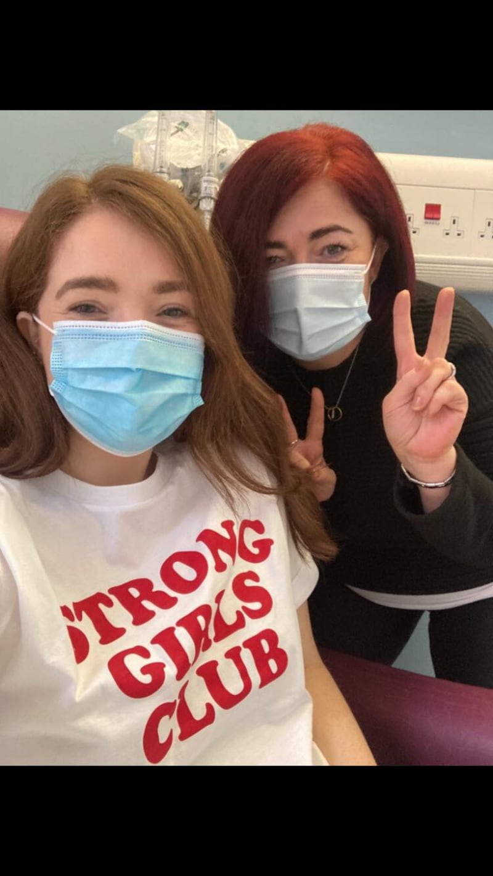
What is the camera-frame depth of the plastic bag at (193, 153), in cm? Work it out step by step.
Edges: (122, 126), (216, 193)
Actual size parallel to the image plane ≈ 24.3 cm
Size in the image = sqrt((216 - 122)^2 + (193 - 126)^2) = 115 px
Focal length ≈ 710 px
Depth = focal length * actual size / size in the image = 710 * 24.3 / 115 = 150.0 cm
